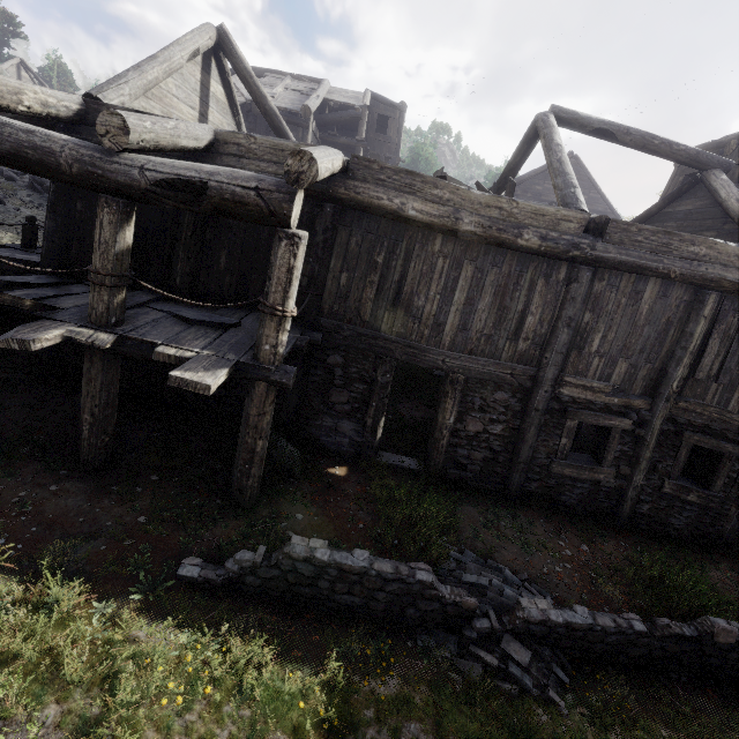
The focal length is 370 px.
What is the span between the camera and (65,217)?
6.73 m

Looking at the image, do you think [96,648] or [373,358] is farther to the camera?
[373,358]

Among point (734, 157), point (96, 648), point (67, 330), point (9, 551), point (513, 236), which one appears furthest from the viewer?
point (734, 157)

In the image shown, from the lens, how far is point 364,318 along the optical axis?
7062mm

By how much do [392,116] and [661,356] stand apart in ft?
70.1

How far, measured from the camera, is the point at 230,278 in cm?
696

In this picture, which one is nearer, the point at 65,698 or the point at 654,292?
the point at 65,698

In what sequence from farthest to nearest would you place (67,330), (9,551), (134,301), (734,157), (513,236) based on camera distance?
1. (734,157)
2. (513,236)
3. (134,301)
4. (67,330)
5. (9,551)

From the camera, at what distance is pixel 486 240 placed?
6.65 m

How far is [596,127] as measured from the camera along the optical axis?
32.8ft

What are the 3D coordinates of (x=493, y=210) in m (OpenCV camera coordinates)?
(2.19, -2.80, 6.52)

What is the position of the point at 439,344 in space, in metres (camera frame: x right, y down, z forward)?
(1.36, -0.48, 7.19)

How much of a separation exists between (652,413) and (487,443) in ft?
10.8

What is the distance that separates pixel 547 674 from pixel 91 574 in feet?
18.0

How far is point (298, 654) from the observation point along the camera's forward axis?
13.2 feet

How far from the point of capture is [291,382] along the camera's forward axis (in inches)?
202

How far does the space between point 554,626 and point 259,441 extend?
14.9 feet

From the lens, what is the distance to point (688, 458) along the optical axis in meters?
8.92

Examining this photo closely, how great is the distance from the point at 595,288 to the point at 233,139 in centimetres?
698

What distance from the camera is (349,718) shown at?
354 cm

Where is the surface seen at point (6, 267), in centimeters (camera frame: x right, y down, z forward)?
(-668, -188, 679)

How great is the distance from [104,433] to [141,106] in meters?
7.10

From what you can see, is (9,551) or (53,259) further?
(53,259)
